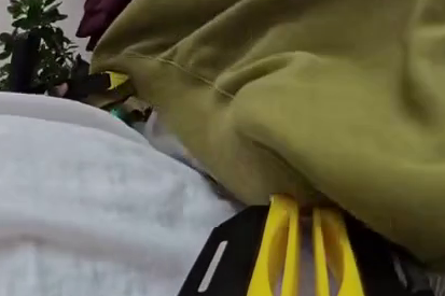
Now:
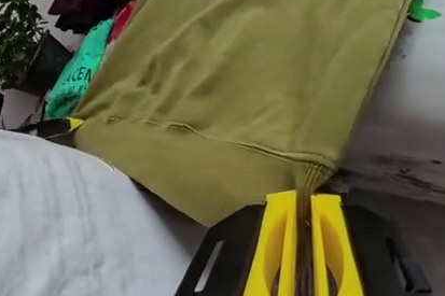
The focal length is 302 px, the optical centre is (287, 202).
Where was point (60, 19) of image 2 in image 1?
[91, 41]
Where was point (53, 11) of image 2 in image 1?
[81, 33]
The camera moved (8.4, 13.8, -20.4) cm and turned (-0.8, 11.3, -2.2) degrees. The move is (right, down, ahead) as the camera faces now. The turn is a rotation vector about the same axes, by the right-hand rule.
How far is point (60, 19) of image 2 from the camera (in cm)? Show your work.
In image 1: (91, 41)
Lens distortion: too large to triangulate
Estimated depth ≈ 101.1 cm
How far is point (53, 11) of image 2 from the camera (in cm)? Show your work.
In image 1: (81, 33)
Lens distortion: too large to triangulate
Estimated depth ≈ 98.8 cm
